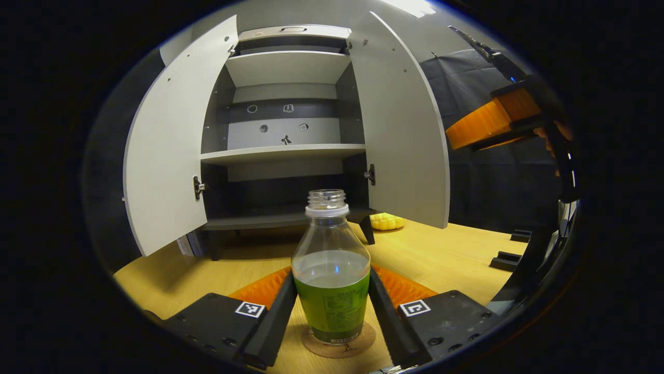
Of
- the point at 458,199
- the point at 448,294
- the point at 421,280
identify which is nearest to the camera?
the point at 448,294

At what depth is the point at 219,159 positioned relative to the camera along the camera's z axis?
382 millimetres

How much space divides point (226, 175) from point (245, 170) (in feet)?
0.28

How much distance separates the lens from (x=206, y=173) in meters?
0.39

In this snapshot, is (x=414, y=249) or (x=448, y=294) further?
(x=414, y=249)

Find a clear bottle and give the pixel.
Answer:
(331, 270)

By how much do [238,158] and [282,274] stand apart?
0.42 m

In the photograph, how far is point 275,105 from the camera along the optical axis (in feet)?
2.07

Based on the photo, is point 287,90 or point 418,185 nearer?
point 418,185

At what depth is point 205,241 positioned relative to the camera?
0.43 meters

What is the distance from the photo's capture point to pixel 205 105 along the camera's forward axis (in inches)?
12.12

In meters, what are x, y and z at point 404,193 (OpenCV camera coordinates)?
(0.155, 0.010, 0.326)

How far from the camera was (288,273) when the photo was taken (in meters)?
0.12

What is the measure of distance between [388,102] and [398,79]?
7.1cm

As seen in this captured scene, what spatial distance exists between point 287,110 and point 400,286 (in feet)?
2.53

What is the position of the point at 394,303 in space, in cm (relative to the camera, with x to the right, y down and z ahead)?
(3.9, 7.8, 7.2)

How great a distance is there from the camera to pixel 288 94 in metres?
0.64

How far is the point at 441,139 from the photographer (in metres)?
0.22

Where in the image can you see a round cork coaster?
[340,348]
